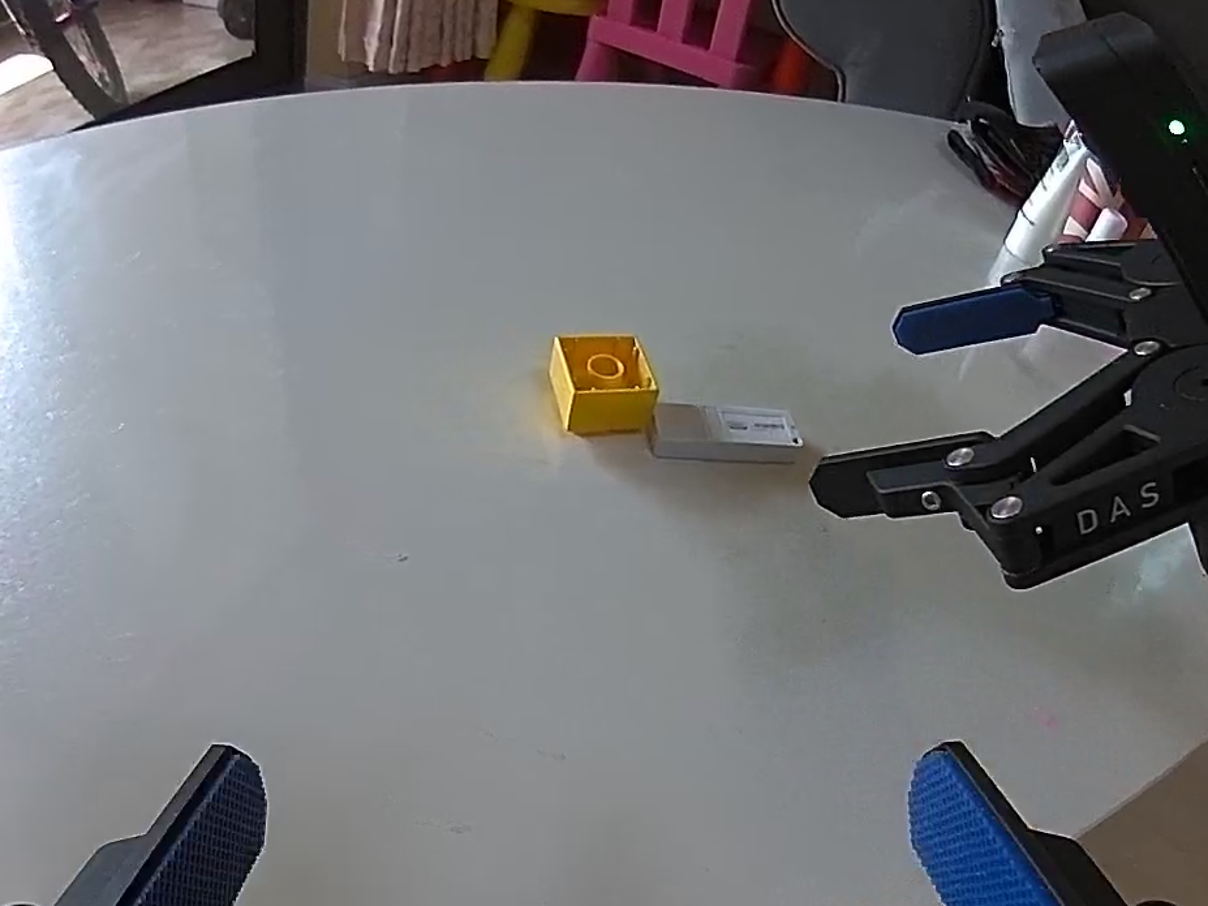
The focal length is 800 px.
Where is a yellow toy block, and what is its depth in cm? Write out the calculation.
Location: (604, 381)
Edges: (553, 385), (656, 382)
Size in pixels = √((656 − 553)² + (385 − 382)²) = 103 px
Physical size ≈ 3.9 cm
Depth = focal length × physical size ÷ size in pixels = 800 × 3.9 ÷ 103 = 30.3 cm
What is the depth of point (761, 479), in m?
0.294
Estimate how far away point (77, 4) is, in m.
1.059
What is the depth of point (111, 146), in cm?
38.9
